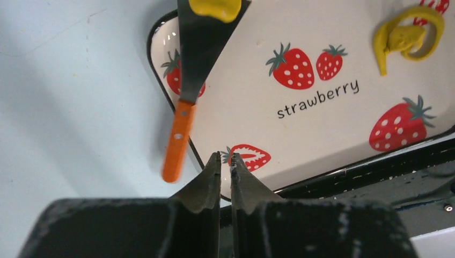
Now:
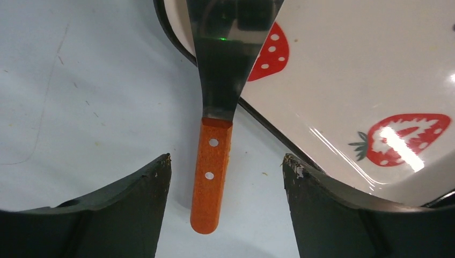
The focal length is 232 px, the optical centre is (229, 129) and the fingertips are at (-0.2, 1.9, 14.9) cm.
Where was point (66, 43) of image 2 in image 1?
[98, 15]
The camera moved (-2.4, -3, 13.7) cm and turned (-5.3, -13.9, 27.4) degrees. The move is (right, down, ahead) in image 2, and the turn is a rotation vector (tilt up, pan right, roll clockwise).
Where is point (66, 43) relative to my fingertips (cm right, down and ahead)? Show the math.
Match in image 1: (98, 15)
Lens distortion: small
Corrected for the turn = (98, 15) rotated by (5.3, 13.9, -27.4) degrees = (122, 59)
Shift in x = 122 − 66 = 56 px
Pixels from centre = 122 − 229 = -107 px
Depth = (focal length × move right − pixels from centre × move ahead) / shift = (232 × (-2.4) − (-107) × 13.7) / 56 = (-556.8 − (-1465.9)) / 56 = 909.1 / 56 = 16.2 cm
Right of the camera ≈ -11.5 cm
Down from the camera ≈ -6.1 cm
From the fingertips = (right, down, depth) − fingertips = (-11.5, -6.1, 16.2) − (-0.2, 1.9, 14.9) = (-11.3, -8.0, 1.3) cm
Between the fingers? no
